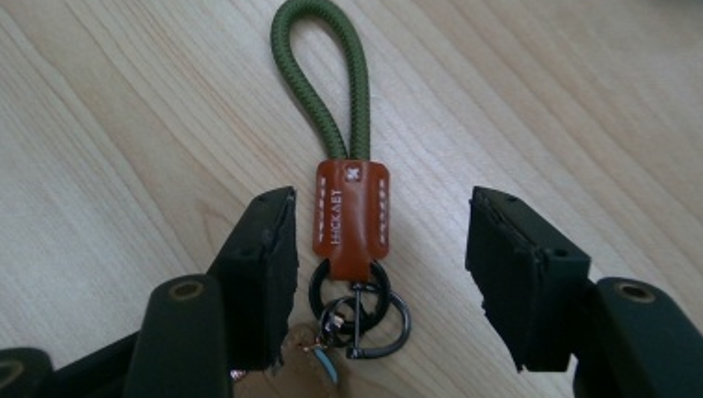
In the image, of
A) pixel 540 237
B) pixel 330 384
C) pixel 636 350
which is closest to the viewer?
pixel 636 350

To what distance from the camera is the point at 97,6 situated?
0.152m

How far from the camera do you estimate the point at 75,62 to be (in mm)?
149

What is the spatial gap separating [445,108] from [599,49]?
0.216 feet

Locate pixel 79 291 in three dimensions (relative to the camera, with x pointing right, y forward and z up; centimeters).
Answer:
(-9.5, 13.9, -3.2)

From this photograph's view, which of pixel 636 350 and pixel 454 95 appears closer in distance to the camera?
pixel 636 350

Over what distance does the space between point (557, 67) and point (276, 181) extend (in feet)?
0.377

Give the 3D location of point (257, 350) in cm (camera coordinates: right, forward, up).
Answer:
(-1.8, 7.7, -2.9)

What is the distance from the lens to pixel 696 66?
15.6 cm

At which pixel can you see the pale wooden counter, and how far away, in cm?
[95, 112], 14.7 cm

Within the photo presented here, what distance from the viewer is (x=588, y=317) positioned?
7.0 cm

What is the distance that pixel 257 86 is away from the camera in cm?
15.0

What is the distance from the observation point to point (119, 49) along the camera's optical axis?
0.492 ft

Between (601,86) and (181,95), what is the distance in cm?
15.9

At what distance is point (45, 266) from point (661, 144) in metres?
0.229

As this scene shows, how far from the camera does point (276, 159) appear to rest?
0.147 meters

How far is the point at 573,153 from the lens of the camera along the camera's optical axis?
0.493 feet

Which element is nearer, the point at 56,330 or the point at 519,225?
the point at 519,225
